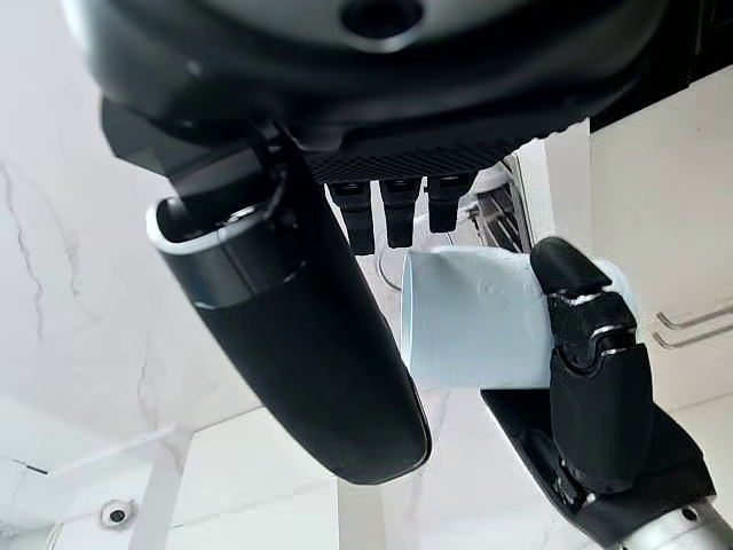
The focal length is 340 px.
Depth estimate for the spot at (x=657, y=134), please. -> About 367 mm
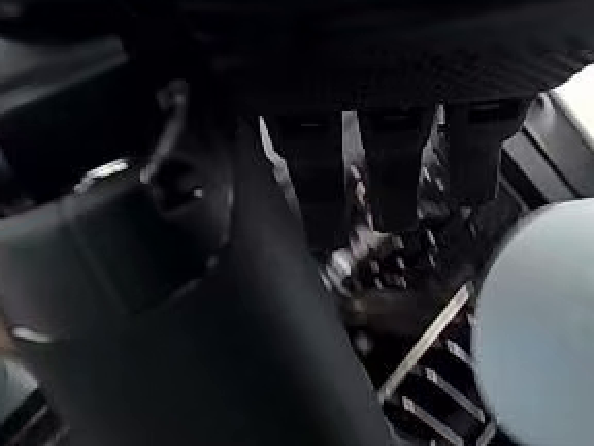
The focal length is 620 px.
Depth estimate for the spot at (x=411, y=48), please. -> About 66 mm
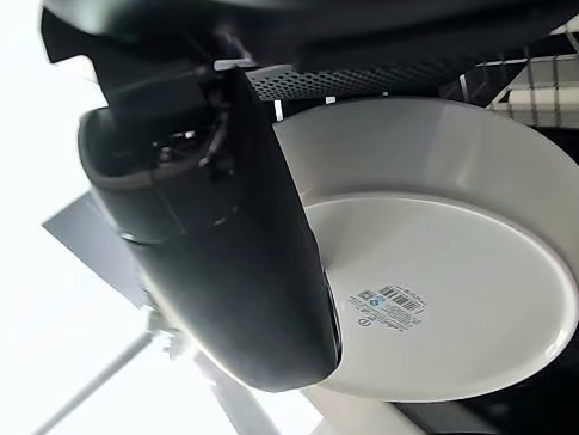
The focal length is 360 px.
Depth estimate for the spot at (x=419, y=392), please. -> About 194 mm
